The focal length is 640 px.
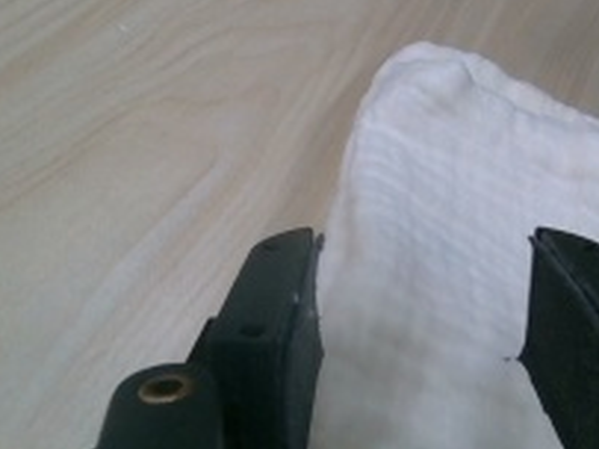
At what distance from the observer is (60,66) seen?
0.600 feet

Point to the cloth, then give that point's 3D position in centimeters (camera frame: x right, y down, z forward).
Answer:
(476, 314), at (4.2, 2.1, 14.8)

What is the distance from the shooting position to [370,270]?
146 millimetres

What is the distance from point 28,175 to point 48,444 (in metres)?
0.066

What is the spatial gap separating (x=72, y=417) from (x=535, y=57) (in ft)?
0.641

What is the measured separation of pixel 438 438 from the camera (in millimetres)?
134

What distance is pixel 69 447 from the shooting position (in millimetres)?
132

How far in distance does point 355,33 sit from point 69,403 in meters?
0.145

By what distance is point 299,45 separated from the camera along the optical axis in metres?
0.208

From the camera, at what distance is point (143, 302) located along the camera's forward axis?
0.151 m

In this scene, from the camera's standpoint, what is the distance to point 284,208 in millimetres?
174

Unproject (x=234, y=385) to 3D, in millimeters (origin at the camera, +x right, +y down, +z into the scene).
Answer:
(-7, 18, 72)

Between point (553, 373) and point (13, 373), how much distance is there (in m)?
0.108

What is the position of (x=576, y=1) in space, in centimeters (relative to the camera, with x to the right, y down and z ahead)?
(11.7, -9.4, 26.0)

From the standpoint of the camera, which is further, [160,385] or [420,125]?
[420,125]

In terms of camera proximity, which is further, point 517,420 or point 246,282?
point 517,420

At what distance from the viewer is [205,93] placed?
7.44 inches

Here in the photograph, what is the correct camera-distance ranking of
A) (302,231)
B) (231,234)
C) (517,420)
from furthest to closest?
(231,234)
(517,420)
(302,231)
